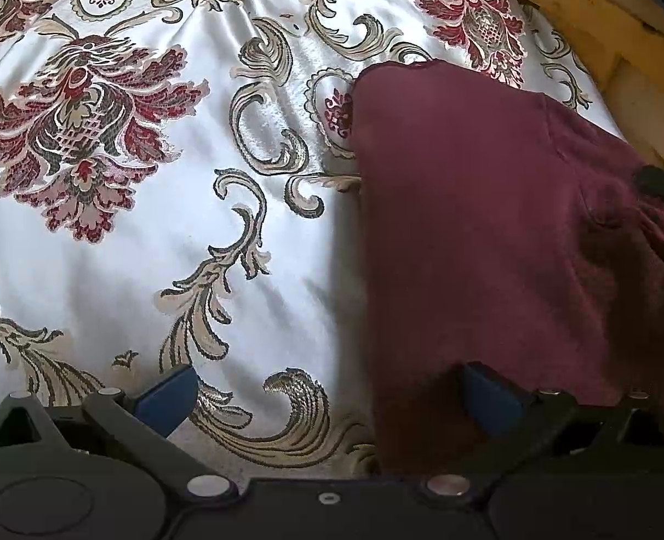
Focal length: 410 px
1. Tell me how far into the scene the spot at (139, 117) sits, measured from the camera. Report lengths in centimetres. Leave out the unit.
23.6
2. Estimate depth: the spot at (38, 117). Report lengths in centimetres. Leave out the unit.
21.5
3. how far apart the spot at (472, 68) and the spot at (139, 117)
Report lengths in centimetres. Leave out the unit.
28.6
4. Of the two, the spot at (472, 68) and the spot at (36, 318), which is closest to the camera?
spot at (36, 318)
5. how far between the spot at (38, 117) and the spot at (76, 423)
Report lengths in centimetres. Leave out the unit.
23.9
6. What's the z-distance of the spot at (331, 282) from the camera (centimetres)? Leave out the unit.
22.5
